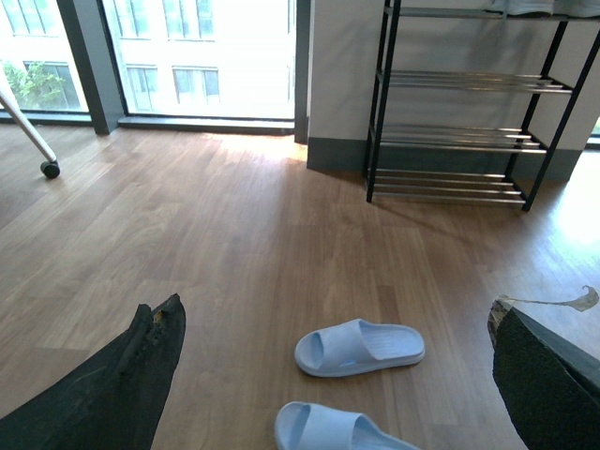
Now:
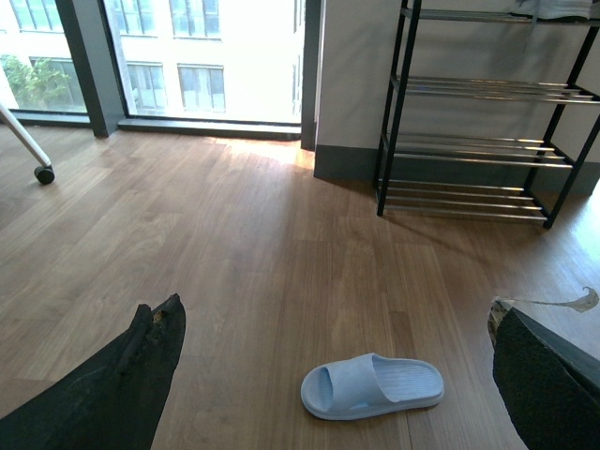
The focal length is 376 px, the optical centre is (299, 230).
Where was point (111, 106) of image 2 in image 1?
[111, 105]
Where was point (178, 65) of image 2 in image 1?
[173, 67]
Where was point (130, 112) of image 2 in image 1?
[130, 111]
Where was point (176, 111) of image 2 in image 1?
[173, 109]
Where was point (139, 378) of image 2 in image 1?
on the gripper
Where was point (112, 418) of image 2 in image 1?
on the gripper
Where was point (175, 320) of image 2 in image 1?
on the gripper
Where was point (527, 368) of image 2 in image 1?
on the gripper
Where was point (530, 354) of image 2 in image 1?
on the gripper
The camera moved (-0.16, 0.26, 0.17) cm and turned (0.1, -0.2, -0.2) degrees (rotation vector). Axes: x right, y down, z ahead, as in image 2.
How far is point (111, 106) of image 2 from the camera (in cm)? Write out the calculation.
Same point in image 1: (111, 105)
Lens distortion: small
With the camera's turn undone = (111, 105) rotated by (-0.1, 0.2, 0.2) degrees = (113, 105)
Shift in x = 113 - 111 = 2 px, too small to triangulate
Depth by eye: about 160.9 cm
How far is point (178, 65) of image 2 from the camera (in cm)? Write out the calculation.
Same point in image 1: (173, 67)
Lens distortion: small
With the camera's turn undone = (173, 67) rotated by (-0.1, 0.2, 0.2) degrees = (175, 68)
Shift in x = 175 - 178 = -3 px, too small to triangulate
Depth by eye: about 168.6 cm
